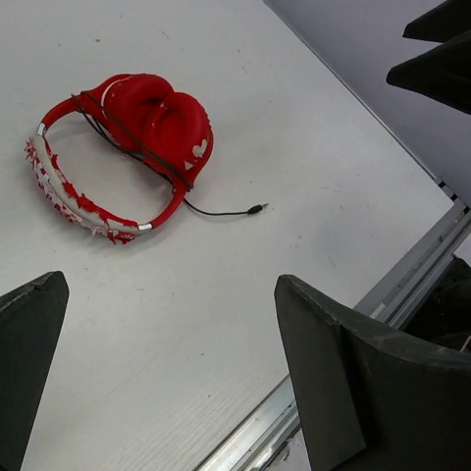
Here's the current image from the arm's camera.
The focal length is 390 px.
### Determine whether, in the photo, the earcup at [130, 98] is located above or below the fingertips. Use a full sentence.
The earcup at [130, 98] appears above the fingertips in the photo.

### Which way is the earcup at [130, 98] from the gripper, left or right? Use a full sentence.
Relative to the end effector, the earcup at [130, 98] falls on the left.

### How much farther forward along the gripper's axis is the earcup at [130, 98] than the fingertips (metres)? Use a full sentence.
Projected onto the approach axis, the distance from the fingertips to the earcup at [130, 98] comes to 0.279 metres.

